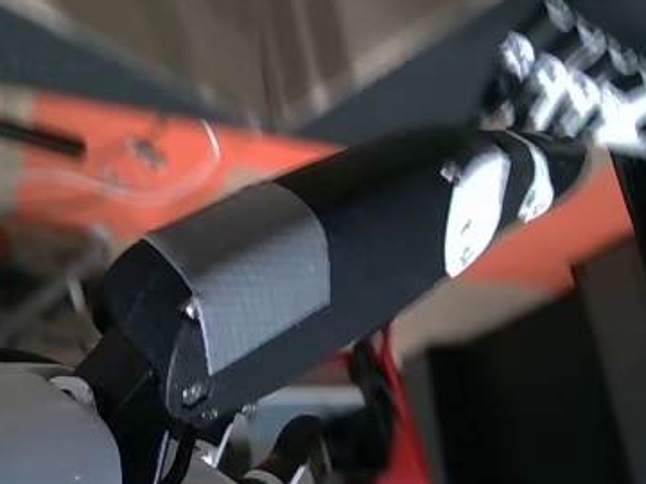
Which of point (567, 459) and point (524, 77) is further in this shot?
point (567, 459)

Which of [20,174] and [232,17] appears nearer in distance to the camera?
[232,17]

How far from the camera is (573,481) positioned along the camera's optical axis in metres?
2.630

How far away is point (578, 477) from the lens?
102.56 inches

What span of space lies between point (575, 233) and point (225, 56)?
222.5 centimetres

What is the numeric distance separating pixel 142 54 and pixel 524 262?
7.857 ft

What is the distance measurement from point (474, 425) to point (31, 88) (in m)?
2.980

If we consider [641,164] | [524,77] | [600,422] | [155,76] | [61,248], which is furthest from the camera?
[600,422]

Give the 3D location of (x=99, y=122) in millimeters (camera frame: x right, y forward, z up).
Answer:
(-507, 1591, 270)

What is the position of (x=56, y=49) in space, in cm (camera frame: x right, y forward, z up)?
(-14.4, 37.8, 10.4)

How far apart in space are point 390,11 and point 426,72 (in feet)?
0.521

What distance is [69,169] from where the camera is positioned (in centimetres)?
172.3

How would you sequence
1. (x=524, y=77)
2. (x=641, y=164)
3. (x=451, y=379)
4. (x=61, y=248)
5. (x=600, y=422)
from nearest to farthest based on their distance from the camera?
1. (x=524, y=77)
2. (x=641, y=164)
3. (x=61, y=248)
4. (x=600, y=422)
5. (x=451, y=379)

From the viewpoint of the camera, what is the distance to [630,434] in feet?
7.850

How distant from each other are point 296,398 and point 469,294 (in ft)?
4.020

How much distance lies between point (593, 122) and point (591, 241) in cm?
220.0

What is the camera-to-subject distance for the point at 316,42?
11.71 inches

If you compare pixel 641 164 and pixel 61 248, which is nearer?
pixel 641 164

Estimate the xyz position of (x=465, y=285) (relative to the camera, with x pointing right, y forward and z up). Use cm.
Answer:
(53.3, 267.5, -16.6)

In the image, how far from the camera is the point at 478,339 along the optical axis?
3139 mm

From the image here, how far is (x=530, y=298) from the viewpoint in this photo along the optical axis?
9.297 feet

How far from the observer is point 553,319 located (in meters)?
2.773

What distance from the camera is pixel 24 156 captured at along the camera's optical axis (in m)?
1.659
